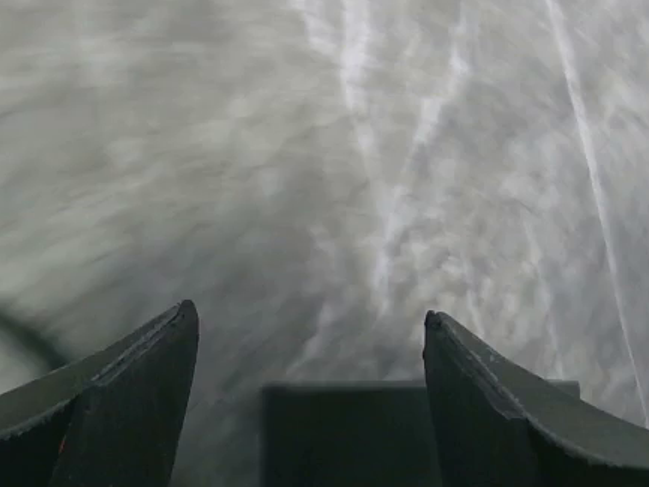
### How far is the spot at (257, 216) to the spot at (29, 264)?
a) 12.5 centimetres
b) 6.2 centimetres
b)

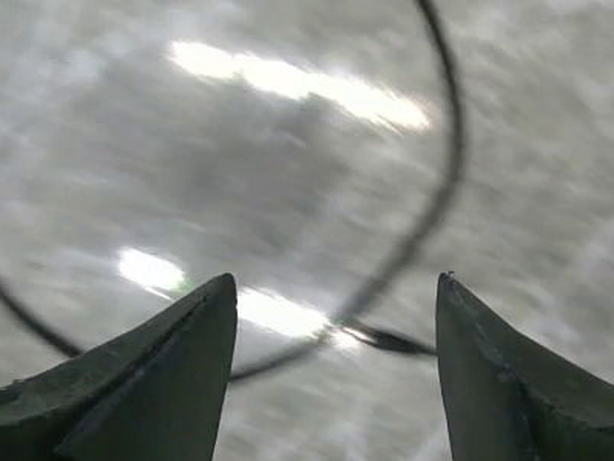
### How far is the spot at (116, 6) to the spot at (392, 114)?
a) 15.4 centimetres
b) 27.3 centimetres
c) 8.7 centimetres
a)

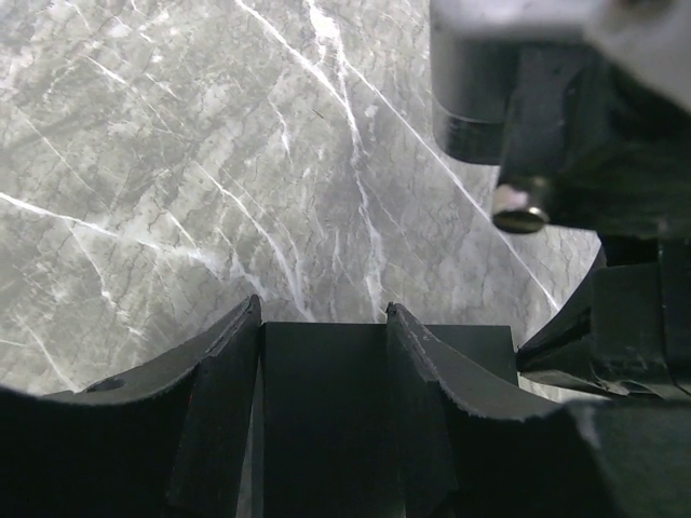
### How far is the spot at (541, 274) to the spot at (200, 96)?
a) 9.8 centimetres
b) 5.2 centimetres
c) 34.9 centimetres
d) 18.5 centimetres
d)

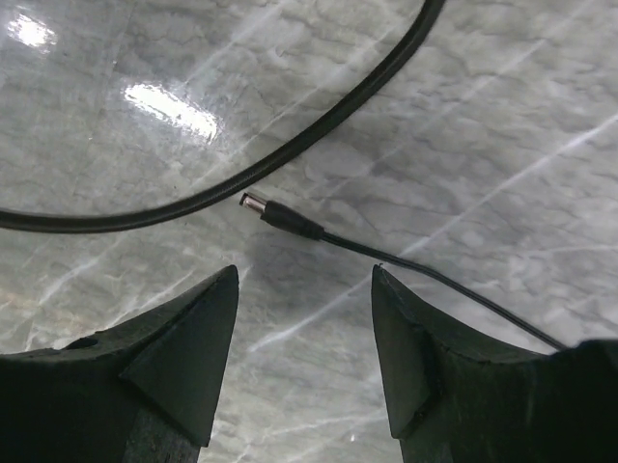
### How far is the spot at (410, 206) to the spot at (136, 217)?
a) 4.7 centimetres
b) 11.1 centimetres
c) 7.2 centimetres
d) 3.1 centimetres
b)

